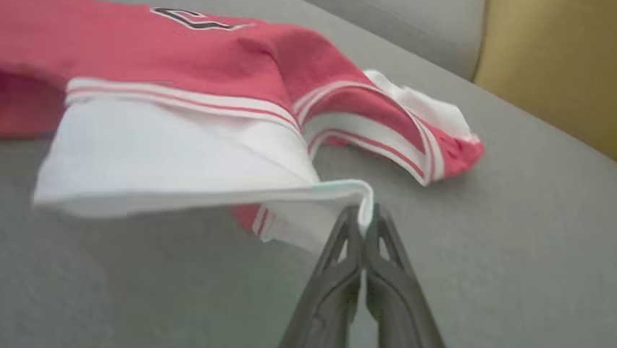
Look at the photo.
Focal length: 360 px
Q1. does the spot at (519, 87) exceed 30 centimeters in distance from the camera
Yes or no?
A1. yes

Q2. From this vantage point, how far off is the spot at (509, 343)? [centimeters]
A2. I'd estimate 22.1 centimeters.

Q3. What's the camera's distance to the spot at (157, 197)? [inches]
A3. I'd estimate 5.3 inches.

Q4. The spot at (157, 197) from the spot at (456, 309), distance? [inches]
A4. Best guess: 7.8 inches.

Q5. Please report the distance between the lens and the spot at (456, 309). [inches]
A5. Depth: 8.9 inches.

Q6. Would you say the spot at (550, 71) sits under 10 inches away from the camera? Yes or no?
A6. no

